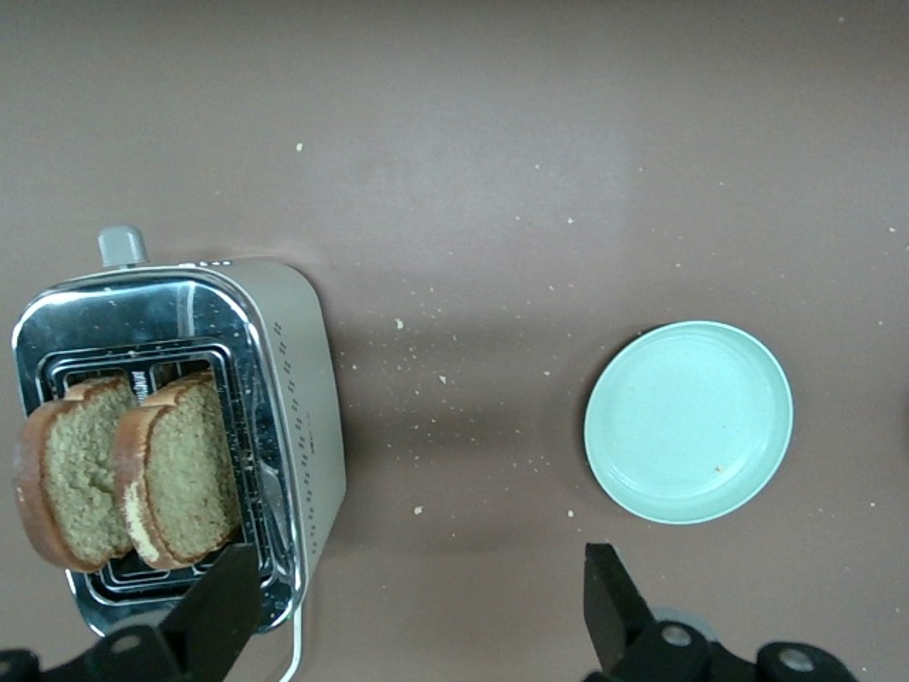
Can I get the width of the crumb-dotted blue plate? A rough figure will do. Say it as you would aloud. Twenty centimetres
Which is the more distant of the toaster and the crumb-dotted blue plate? The crumb-dotted blue plate
